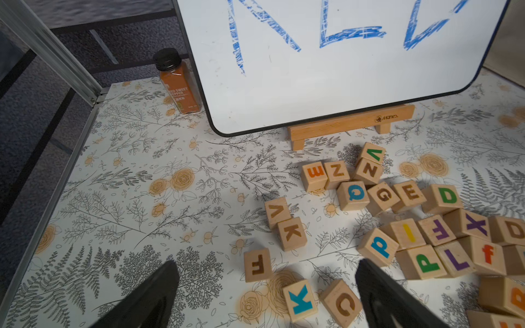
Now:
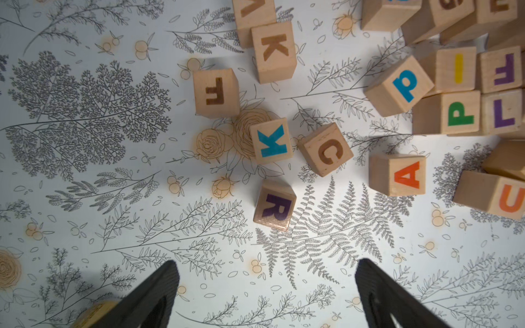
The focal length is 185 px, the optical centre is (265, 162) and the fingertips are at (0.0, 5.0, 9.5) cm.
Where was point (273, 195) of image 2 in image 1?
out of view
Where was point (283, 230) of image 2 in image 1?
out of view
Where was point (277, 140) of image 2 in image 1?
[304, 298]
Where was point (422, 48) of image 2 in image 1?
[384, 217]
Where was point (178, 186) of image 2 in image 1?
out of view
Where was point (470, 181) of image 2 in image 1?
[478, 321]
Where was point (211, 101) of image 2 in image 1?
[255, 271]
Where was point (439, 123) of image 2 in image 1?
[416, 271]
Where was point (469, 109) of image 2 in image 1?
[430, 258]
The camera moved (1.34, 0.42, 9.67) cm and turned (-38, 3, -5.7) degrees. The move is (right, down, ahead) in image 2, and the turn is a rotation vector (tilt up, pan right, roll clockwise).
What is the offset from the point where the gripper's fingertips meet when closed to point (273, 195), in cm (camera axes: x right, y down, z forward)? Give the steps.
In image 1: out of view, so can't triangulate
Depth ≈ 14.7 cm
Right of the camera = (x - centre x) · depth / focal length = (273 - 265) · 14.7 / 185 = 0.6 cm
Down from the camera = (y - centre y) · depth / focal length = (195 - 162) · 14.7 / 185 = 2.6 cm
Offset = (right, down, depth) - fingertips = (0.6, 2.6, 14.7) - (0.0, 5.0, 9.5) = (0.6, -2.4, 5.2) cm
Between the fingers? no
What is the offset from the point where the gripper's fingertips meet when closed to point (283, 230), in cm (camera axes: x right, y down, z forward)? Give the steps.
In image 1: out of view, so can't triangulate
Depth ≈ 15.0 cm
Right of the camera ≈ 1.5 cm
Down from the camera ≈ 5.1 cm
Offset = (right, down, depth) - fingertips = (1.5, 5.1, 15.0) - (0.0, 5.0, 9.5) = (1.5, 0.1, 5.5) cm
Between the fingers? no
